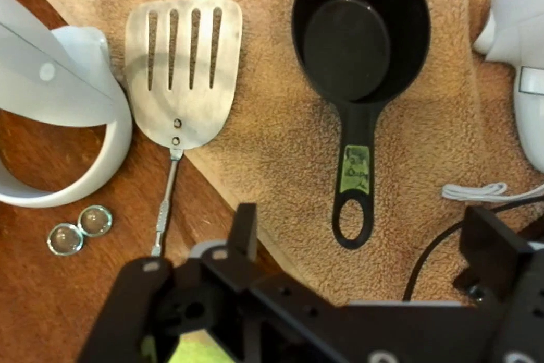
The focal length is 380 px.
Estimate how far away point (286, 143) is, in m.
0.244
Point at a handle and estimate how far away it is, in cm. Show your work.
Position in the image: (355, 186)
Endpoints: (350, 248), (361, 110)
Size in the image = √((361 - 350)² + (248 - 110)²) = 138 px
Real size ≈ 7.8 cm
Distance from the camera = focal length × real size / size in the image = 380 × 7.8 / 138 = 21.5 cm
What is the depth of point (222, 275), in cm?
10.4
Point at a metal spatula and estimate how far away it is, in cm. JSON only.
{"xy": [183, 54], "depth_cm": 22.7}
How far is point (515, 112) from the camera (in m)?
0.255
